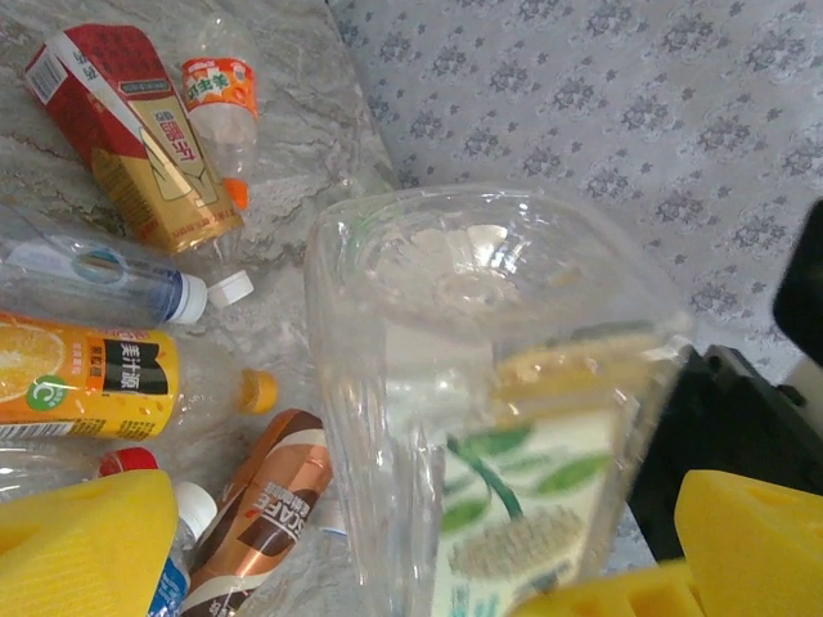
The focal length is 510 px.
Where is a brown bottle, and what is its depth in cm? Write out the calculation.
Location: (273, 494)
Edge pixels: (221, 501), (295, 541)
Apparent size = sqrt((295 - 221)^2 + (541 - 501)^2) = 84 px
Actual size ≈ 5.2 cm
Depth = focal length * actual size / apparent size = 510 * 5.2 / 84 = 31.6 cm
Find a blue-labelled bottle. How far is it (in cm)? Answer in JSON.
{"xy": [64, 273], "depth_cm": 29.7}
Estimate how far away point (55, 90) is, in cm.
29.3
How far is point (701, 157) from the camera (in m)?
0.562
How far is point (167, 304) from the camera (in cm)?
30.4
